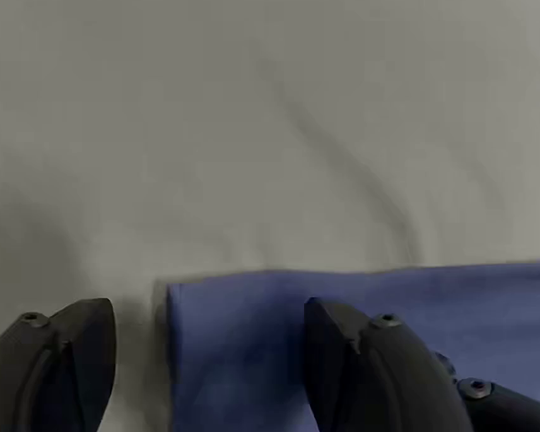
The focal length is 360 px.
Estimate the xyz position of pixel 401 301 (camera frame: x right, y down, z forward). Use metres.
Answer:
(0.058, 0.038, 0.152)

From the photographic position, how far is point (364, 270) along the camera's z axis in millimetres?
140

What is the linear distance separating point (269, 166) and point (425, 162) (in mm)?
77

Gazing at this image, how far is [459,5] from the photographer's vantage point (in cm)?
20.5

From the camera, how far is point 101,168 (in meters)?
0.116

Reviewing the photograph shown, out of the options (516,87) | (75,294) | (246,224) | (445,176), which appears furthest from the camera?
(516,87)

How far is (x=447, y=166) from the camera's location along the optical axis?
0.531 feet

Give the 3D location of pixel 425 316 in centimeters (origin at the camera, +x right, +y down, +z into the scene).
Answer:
(7.4, 5.0, 16.1)

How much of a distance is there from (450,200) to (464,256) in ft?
0.088

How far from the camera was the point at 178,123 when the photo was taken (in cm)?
12.7

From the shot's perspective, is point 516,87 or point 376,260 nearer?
point 376,260

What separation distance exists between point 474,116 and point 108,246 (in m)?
0.190

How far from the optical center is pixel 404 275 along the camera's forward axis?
0.145 meters

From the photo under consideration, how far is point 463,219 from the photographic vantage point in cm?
15.9

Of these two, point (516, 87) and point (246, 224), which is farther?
point (516, 87)

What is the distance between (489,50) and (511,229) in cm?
12.2

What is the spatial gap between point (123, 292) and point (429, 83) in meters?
0.174

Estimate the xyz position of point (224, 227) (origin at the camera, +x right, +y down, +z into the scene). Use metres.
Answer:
(-0.016, 0.004, 0.125)

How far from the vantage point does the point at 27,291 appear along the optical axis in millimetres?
100

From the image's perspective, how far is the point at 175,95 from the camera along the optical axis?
12.9 cm

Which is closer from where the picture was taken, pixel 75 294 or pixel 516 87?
pixel 75 294

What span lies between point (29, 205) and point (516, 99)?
272 millimetres

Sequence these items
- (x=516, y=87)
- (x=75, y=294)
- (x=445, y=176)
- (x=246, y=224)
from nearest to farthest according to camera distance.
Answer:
(x=75, y=294) < (x=246, y=224) < (x=445, y=176) < (x=516, y=87)
